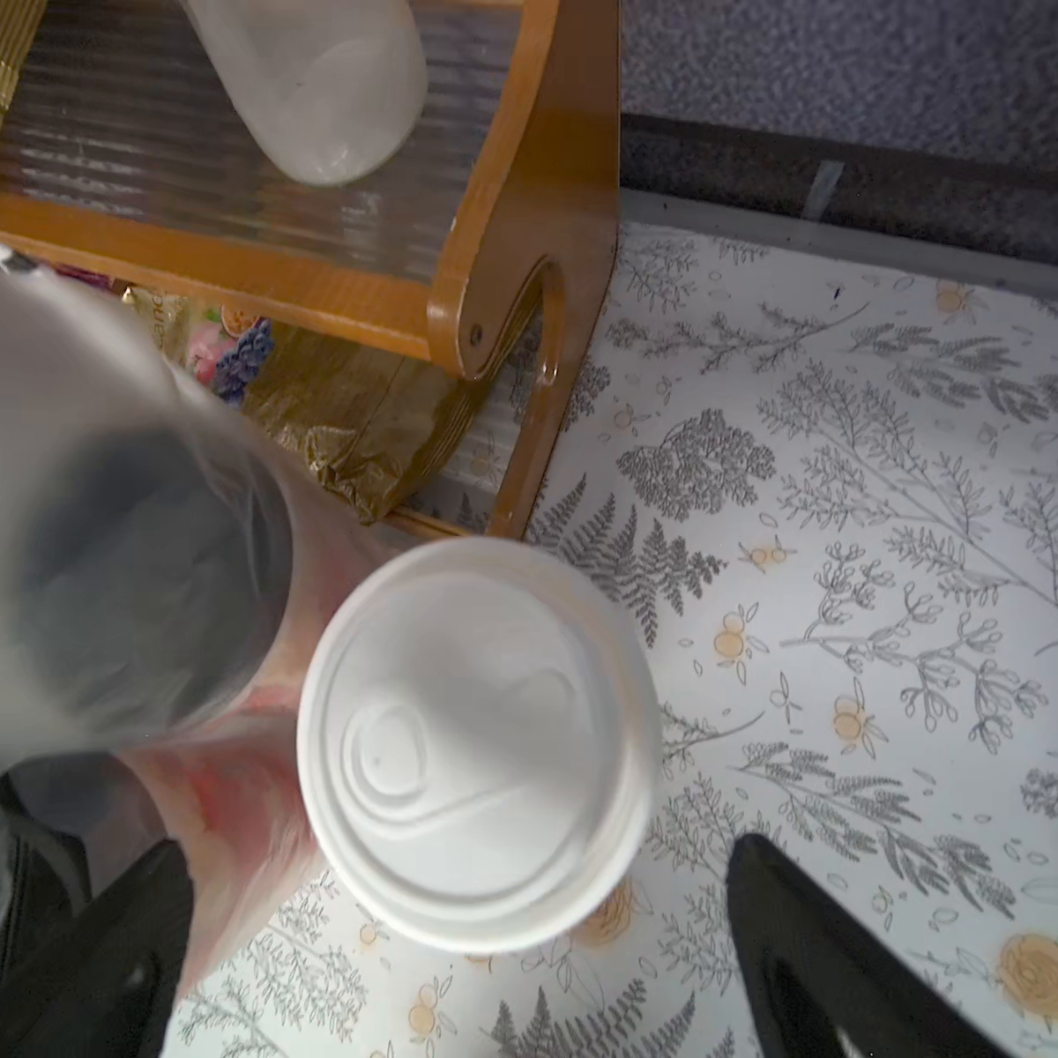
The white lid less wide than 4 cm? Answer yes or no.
No

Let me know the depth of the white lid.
13.1 cm

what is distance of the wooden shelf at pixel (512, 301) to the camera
20.7 cm

